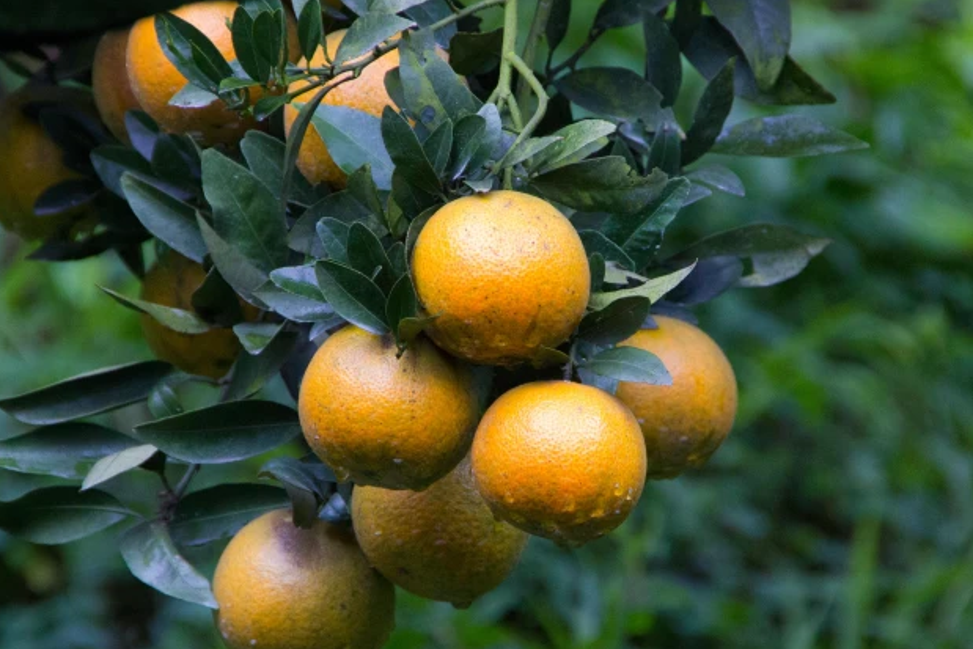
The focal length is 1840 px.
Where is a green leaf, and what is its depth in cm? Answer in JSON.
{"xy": [87, 393], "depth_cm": 77.0}
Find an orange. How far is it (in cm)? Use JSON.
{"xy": [387, 409], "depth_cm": 64.7}
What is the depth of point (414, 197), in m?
0.677
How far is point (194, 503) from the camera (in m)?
0.773
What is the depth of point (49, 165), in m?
0.838
